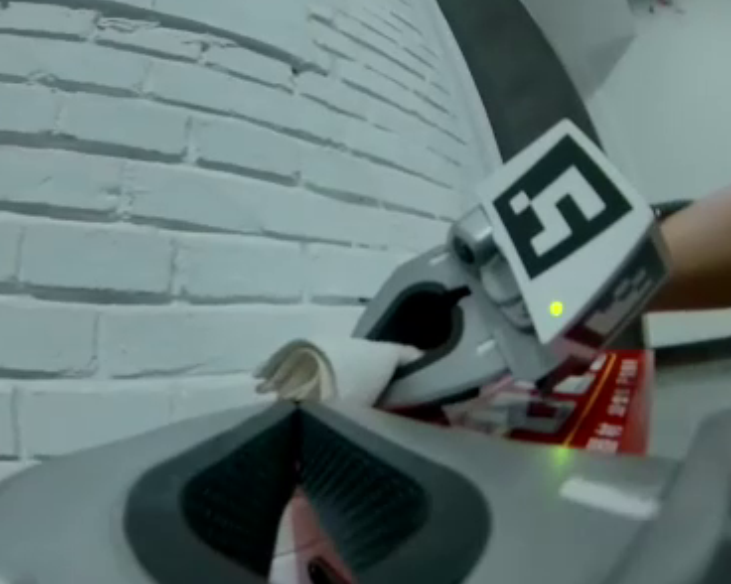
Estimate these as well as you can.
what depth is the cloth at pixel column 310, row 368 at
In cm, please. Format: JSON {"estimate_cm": 15.6}
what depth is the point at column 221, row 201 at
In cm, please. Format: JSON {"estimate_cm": 24.0}
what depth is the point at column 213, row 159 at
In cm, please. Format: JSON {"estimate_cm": 23.6}
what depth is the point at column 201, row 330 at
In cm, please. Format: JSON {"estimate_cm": 22.0}
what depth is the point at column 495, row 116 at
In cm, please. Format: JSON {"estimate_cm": 61.2}
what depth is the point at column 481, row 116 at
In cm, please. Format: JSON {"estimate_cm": 62.0}
